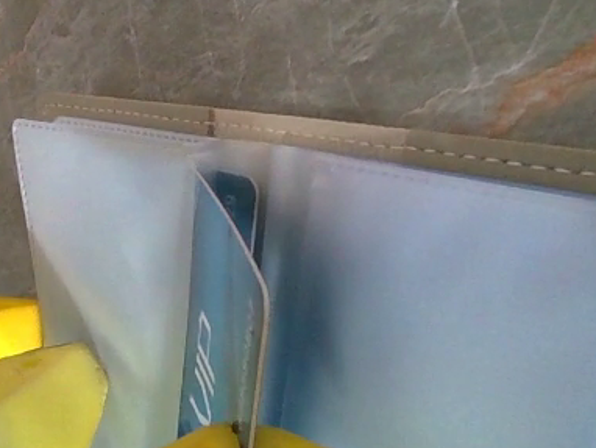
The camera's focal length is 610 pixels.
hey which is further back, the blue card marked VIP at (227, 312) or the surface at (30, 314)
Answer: surface at (30, 314)
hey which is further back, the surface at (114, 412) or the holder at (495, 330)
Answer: surface at (114, 412)
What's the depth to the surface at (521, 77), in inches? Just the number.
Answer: 3.4
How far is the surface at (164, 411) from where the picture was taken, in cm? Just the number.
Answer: 13.0
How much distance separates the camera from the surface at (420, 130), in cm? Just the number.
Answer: 9.6
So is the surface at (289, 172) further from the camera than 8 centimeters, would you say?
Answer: Yes.
